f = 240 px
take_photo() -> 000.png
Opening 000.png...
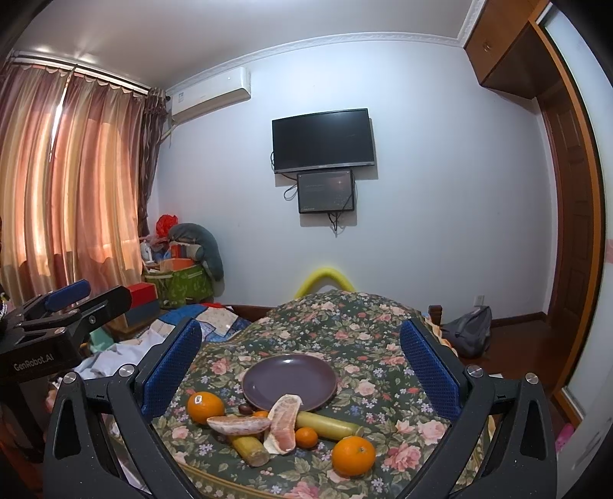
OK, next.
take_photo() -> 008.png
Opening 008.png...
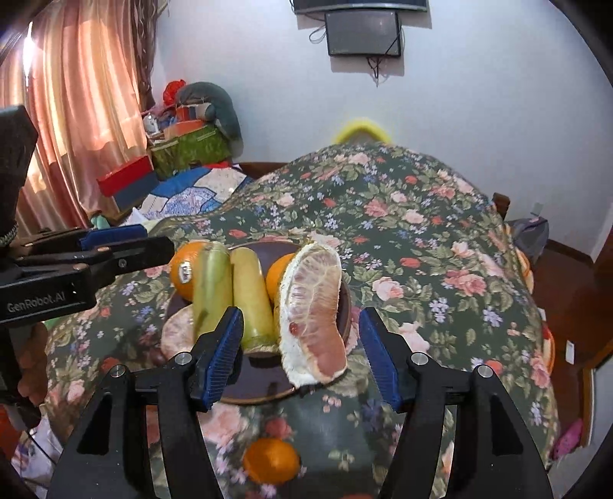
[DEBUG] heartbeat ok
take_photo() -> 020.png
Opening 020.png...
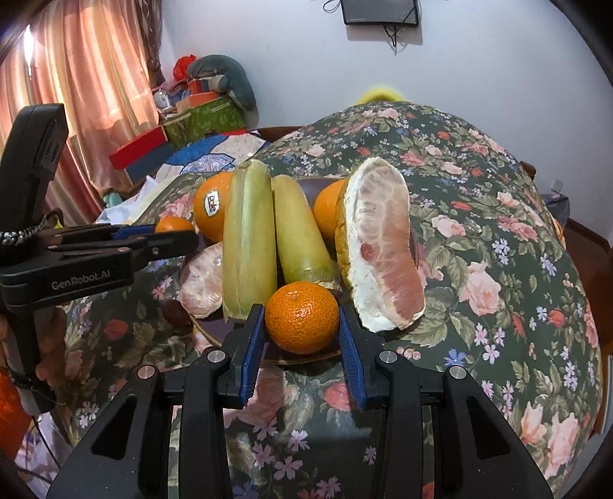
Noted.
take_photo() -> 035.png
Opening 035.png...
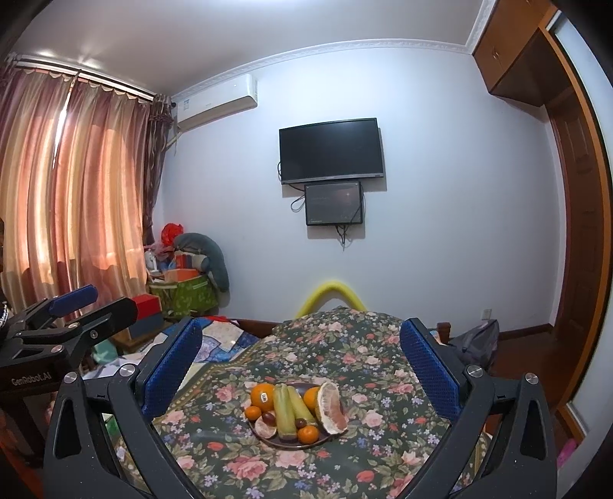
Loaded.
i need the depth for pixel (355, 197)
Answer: ~152 centimeters.
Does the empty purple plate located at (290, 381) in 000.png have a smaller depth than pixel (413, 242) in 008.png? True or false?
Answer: False.
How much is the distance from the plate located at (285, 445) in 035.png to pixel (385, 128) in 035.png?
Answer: ~181 centimeters.
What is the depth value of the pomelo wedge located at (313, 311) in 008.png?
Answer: ~17 centimeters.
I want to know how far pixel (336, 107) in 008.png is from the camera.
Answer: ~120 centimeters.
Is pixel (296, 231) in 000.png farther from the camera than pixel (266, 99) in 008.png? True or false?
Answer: True.
